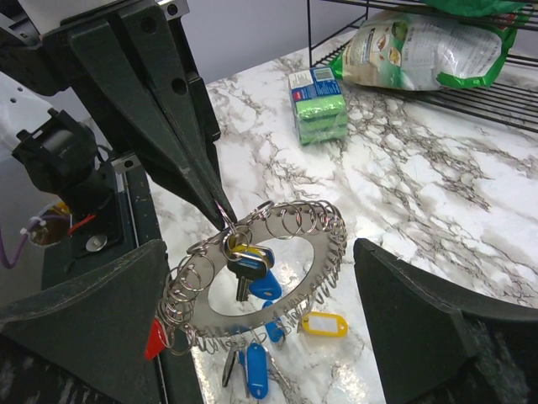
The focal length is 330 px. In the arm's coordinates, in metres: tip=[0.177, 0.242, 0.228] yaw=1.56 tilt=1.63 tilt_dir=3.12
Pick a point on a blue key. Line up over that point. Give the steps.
Blue key: pixel (266, 288)
Where the gripper would land: (299, 384)
Gap right in the picture ~ -0.008 m
Gap up in the picture ~ 0.022 m
Picture right, in the arm's axes = (cos(yaw), sin(yaw)) = (cos(1.56), sin(1.56)) = (0.011, 1.000)
Picture up, in the arm's axes = (-sin(yaw), cos(yaw)) = (-1.000, 0.011)
Move = gap right * picture right + gap up * picture up = -0.008 * (0.011, 1.000) + 0.022 * (-1.000, 0.011) = (-0.022, -0.008) m
Target = tip + move = (0.177, 0.242) + (-0.022, -0.008) = (0.155, 0.234) m
Length of the move = sqrt((-0.022)**2 + (-0.008)**2) = 0.023 m
Already lined up (within 0.02 m)? 0.023 >= 0.02, so no
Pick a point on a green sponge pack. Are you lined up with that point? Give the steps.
Green sponge pack: pixel (320, 109)
Where the gripper would land: (299, 384)
Gap right in the picture ~ 0.061 m
Gap up in the picture ~ 0.342 m
Picture right, in the arm's axes = (cos(yaw), sin(yaw)) = (cos(1.56), sin(1.56)) = (0.011, 1.000)
Picture up, in the arm's axes = (-sin(yaw), cos(yaw)) = (-1.000, 0.011)
Move = gap right * picture right + gap up * picture up = 0.061 * (0.011, 1.000) + 0.342 * (-1.000, 0.011) = (-0.341, 0.065) m
Target = tip + move = (0.177, 0.242) + (-0.341, 0.065) = (-0.164, 0.307) m
Length of the move = sqrt((-0.341)**2 + 0.065**2) = 0.347 m
Lined up (within 0.02 m)? 0.347 >= 0.02, so no
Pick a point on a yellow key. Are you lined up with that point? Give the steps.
Yellow key: pixel (324, 324)
Where the gripper would land: (299, 384)
Gap right in the picture ~ 0.029 m
Gap up in the picture ~ 0.053 m
Picture right, in the arm's axes = (cos(yaw), sin(yaw)) = (cos(1.56), sin(1.56)) = (0.011, 1.000)
Picture up, in the arm's axes = (-sin(yaw), cos(yaw)) = (-1.000, 0.011)
Move = gap right * picture right + gap up * picture up = 0.029 * (0.011, 1.000) + 0.053 * (-1.000, 0.011) = (-0.053, 0.030) m
Target = tip + move = (0.177, 0.242) + (-0.053, 0.030) = (0.124, 0.272) m
Length of the move = sqrt((-0.053)**2 + 0.030**2) = 0.061 m
Lined up (within 0.02 m)? 0.061 >= 0.02, so no
